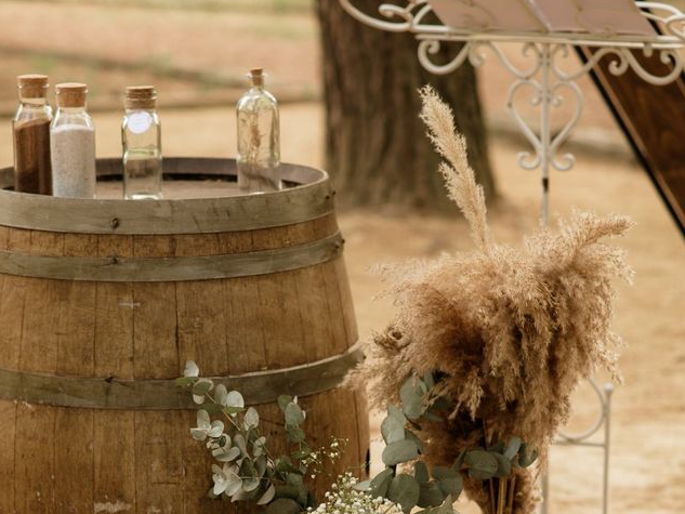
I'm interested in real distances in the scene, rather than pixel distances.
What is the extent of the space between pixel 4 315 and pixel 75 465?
382mm

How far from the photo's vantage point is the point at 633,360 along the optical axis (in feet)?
37.1

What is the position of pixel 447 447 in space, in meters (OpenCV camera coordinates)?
(0.22, 0.41, 5.27)

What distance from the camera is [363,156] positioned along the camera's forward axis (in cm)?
1501

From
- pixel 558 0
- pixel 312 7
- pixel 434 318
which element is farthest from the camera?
pixel 312 7

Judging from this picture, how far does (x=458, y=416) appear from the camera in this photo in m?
5.24

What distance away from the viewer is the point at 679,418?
9.86 m

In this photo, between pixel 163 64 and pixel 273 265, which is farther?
pixel 163 64

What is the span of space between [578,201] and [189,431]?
11.9m

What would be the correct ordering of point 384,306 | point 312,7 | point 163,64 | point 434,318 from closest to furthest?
point 434,318, point 384,306, point 163,64, point 312,7

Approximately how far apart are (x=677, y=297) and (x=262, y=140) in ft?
25.3

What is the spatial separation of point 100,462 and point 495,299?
0.92 meters

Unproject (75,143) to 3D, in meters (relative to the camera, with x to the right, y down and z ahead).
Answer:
(-0.60, -0.25, 5.53)

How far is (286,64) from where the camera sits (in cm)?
2783

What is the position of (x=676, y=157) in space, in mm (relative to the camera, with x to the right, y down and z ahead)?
(1002, -298, 7421)

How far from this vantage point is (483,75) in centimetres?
2699

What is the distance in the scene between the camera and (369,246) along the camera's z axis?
46.8 feet

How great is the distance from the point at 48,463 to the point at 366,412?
981 mm

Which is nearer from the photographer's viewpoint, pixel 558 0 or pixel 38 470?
pixel 38 470

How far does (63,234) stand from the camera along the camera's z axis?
17.0 feet

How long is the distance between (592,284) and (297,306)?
771 millimetres

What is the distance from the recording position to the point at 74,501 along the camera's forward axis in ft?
17.1

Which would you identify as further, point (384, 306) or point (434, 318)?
point (384, 306)
